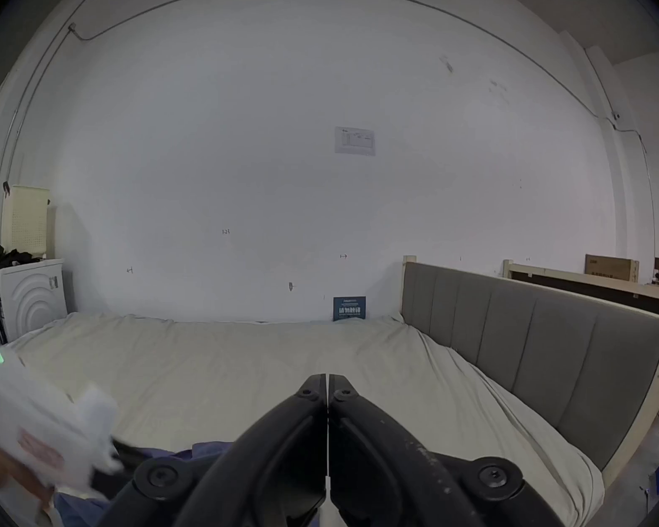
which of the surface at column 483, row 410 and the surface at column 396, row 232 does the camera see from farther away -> The surface at column 396, row 232
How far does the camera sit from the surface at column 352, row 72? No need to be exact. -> 1.15 m
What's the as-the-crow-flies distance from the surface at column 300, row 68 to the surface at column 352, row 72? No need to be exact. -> 0.32 m
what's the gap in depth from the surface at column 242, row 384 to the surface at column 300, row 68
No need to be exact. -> 0.54 m
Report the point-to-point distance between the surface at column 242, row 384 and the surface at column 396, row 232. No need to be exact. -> 1.05 m
